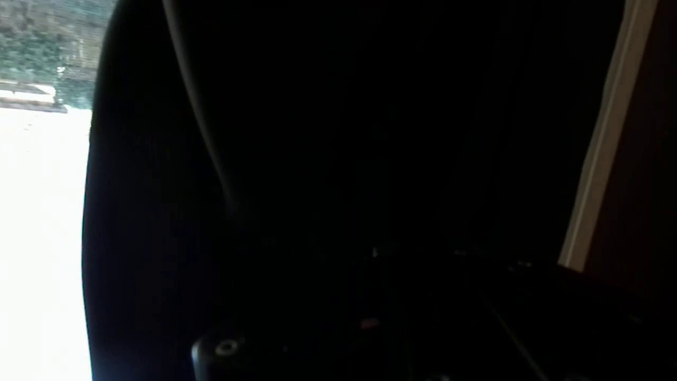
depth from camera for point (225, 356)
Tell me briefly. The camera is separated from point (225, 356) by 0.083 m.
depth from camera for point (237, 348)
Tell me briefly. The camera is separated from point (237, 348) by 0.085 m.
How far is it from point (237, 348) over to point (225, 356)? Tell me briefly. Point (237, 348) and point (225, 356) are 0.003 m apart.
